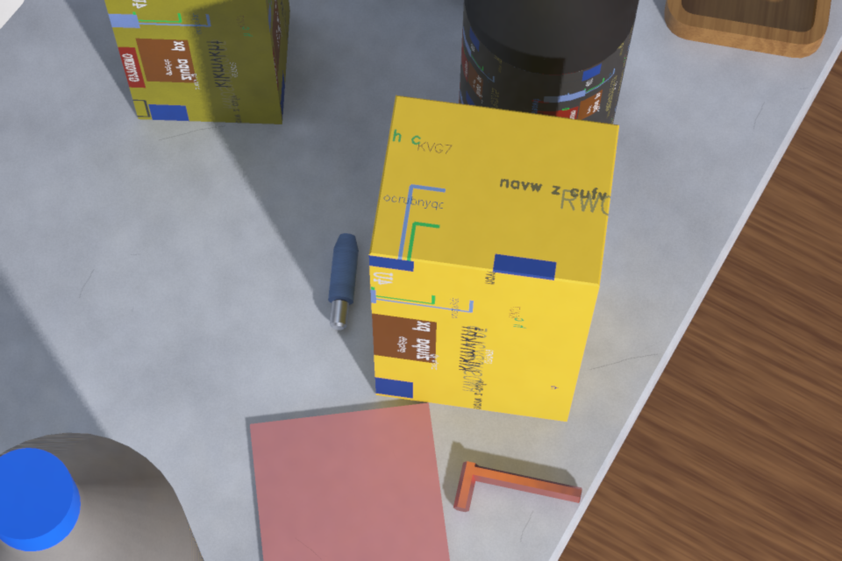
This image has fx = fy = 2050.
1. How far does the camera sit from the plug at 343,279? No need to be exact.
about 100 cm
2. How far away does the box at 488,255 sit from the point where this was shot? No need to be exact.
about 82 cm
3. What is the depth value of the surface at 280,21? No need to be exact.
about 100 cm
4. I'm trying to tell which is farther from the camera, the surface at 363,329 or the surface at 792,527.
the surface at 792,527
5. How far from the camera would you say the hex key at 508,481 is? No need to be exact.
about 97 cm
